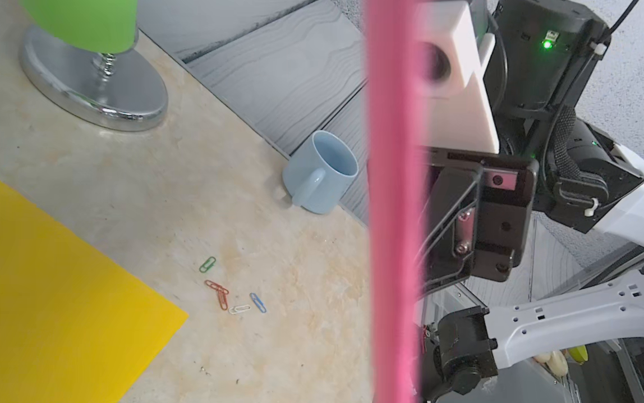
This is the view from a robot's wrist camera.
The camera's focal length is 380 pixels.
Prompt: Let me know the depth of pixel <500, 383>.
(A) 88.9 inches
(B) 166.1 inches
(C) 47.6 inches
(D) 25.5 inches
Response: (D) 25.5 inches

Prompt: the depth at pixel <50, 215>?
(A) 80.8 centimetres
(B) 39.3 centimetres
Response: (B) 39.3 centimetres

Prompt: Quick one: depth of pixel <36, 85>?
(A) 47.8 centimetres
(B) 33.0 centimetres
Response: (A) 47.8 centimetres

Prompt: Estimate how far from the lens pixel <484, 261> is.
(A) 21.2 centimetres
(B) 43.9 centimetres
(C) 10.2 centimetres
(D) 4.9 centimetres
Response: (A) 21.2 centimetres

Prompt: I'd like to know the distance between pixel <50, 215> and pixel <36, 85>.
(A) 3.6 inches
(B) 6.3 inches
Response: (B) 6.3 inches

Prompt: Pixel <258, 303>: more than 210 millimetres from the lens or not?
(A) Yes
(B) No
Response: (A) Yes

